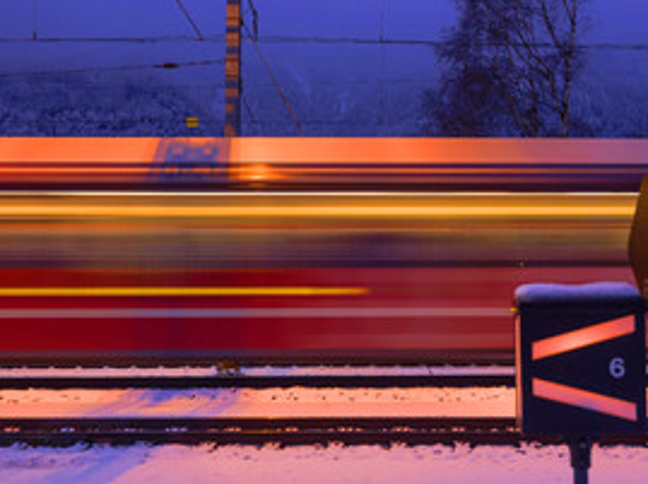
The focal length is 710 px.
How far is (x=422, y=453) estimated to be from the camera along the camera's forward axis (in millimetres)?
6038

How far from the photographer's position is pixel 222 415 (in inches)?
297

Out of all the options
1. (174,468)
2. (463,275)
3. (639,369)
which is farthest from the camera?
(463,275)

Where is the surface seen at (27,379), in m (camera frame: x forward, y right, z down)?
(9.68, -3.81, 1.80)

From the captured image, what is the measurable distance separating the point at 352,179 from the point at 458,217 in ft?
4.29

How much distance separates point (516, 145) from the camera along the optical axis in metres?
8.03

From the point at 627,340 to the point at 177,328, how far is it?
6.98 meters

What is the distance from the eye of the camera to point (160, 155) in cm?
857

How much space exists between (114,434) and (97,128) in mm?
47292

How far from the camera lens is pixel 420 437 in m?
6.44

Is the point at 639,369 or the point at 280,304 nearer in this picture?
the point at 639,369

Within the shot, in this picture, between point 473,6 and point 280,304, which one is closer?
point 280,304

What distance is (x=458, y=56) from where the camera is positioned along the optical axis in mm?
20383

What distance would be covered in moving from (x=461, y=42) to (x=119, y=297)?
1463cm

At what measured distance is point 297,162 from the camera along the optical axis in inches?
326

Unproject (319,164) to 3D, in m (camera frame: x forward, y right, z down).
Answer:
(8.26, -0.02, -0.89)

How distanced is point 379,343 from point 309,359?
2.84ft

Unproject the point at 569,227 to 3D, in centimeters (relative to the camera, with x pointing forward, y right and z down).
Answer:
(790, 286, -17)

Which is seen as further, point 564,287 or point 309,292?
point 309,292

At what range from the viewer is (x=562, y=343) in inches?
86.1

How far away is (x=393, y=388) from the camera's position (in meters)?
8.80

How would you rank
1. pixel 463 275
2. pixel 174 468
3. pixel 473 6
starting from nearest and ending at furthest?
1. pixel 174 468
2. pixel 463 275
3. pixel 473 6

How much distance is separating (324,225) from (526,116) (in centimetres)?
1282
